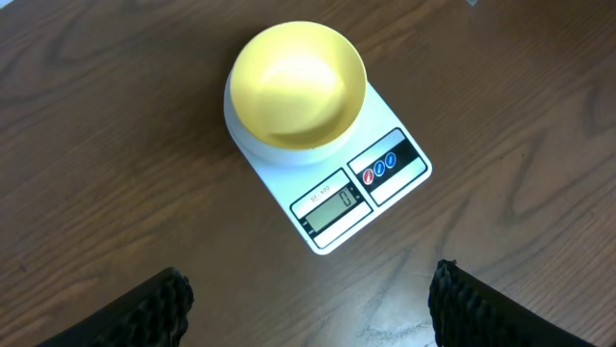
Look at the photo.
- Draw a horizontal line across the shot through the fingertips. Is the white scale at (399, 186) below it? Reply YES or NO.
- NO
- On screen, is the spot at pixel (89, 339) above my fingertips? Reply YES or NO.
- NO
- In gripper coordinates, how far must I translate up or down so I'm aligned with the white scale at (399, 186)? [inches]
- down: 3.2 inches
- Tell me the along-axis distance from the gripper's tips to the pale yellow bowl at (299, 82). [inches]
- 10.0 inches
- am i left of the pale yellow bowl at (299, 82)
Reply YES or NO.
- NO
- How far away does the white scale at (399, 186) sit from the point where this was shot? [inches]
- 12.6 inches
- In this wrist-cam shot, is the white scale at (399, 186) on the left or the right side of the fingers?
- right
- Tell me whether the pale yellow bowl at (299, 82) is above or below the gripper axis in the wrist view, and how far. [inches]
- up: 0.6 inches
